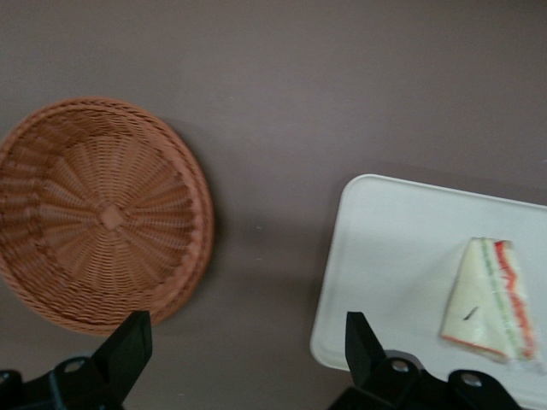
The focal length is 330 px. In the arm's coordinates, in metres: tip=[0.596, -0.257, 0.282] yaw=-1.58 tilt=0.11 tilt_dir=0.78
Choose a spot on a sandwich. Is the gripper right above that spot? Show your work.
Sandwich: pixel (487, 295)
Spot straight below the gripper: (281, 229)
Offset right in the picture ≈ 0.266 m
Offset up in the picture ≈ -0.086 m
Picture right, in the arm's axes = (cos(yaw), sin(yaw)) = (cos(-1.58), sin(-1.58)) = (-0.009, -1.000)
Picture up, in the arm's axes = (-sin(yaw), cos(yaw)) = (1.000, -0.009)
Move = offset right × picture right + offset up × picture up = 0.266 × (-0.009, -1.000) + (-0.086) × (1.000, -0.009) = (-0.088, -0.265) m
Goal = tip + move = (0.596, -0.257) + (-0.088, -0.265) = (0.508, -0.522) m
Distance to move = √((-0.088)² + (-0.265)²) = 0.279 m
Lined up (within 0.02 m)? 0.279 ≥ 0.02, so no
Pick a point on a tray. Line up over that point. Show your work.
Tray: pixel (385, 256)
Spot straight below the gripper: (281, 229)
Offset right in the picture ≈ 0.135 m
Offset up in the picture ≈ -0.036 m
Picture right, in the arm's axes = (cos(yaw), sin(yaw)) = (cos(-1.58), sin(-1.58)) = (-0.009, -1.000)
Picture up, in the arm's axes = (-sin(yaw), cos(yaw)) = (1.000, -0.009)
Move = offset right × picture right + offset up × picture up = 0.135 × (-0.009, -1.000) + (-0.036) × (1.000, -0.009) = (-0.037, -0.135) m
Goal = tip + move = (0.596, -0.257) + (-0.037, -0.135) = (0.559, -0.392) m
Distance to move = √((-0.037)² + (-0.135)²) = 0.140 m
Already lined up (within 0.02 m)? 0.140 ≥ 0.02, so no
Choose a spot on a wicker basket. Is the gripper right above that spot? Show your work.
Wicker basket: pixel (102, 214)
Spot straight below the gripper: (281, 229)
Offset right in the picture ≈ -0.236 m
Offset up in the picture ≈ 0.022 m
Picture right, in the arm's axes = (cos(yaw), sin(yaw)) = (cos(-1.58), sin(-1.58)) = (-0.009, -1.000)
Picture up, in the arm's axes = (-sin(yaw), cos(yaw)) = (1.000, -0.009)
Move = offset right × picture right + offset up × picture up = -0.236 × (-0.009, -1.000) + 0.022 × (1.000, -0.009) = (0.024, 0.236) m
Goal = tip + move = (0.596, -0.257) + (0.024, 0.236) = (0.620, -0.021) m
Distance to move = √(0.024² + 0.236²) = 0.237 m
Lined up (within 0.02 m)? 0.237 ≥ 0.02, so no
